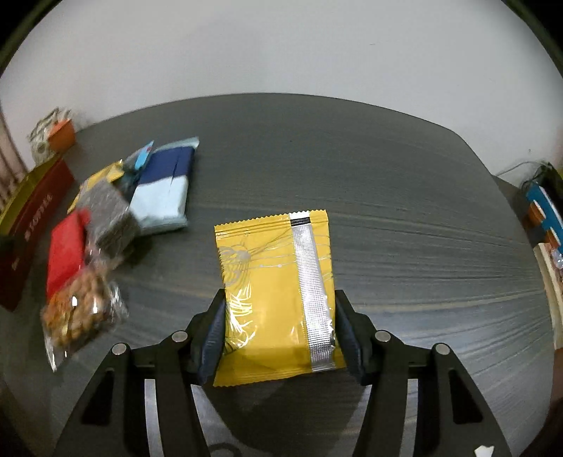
Does the surface at <378, 184> appear closer to the camera than the surface at <315, 101> in this picture?
Yep.
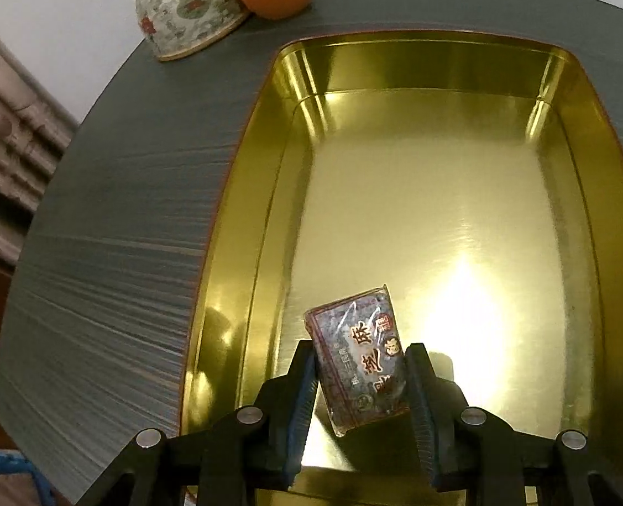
Does the surface at <100, 447> appear closer to the camera than the surface at <382, 10> in this picture?
Yep.
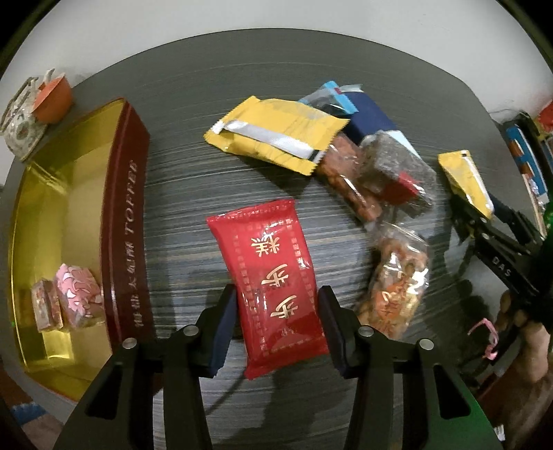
Does the surface at <236, 408> appear closer to the camera than the surface at <441, 184> in this picture?
Yep.
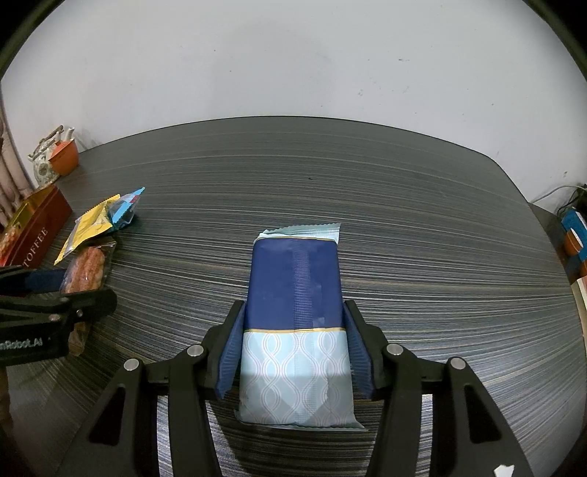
Does the surface at <461, 155> appear closer to the camera than the surface at <324, 316> in this picture?
Nope.
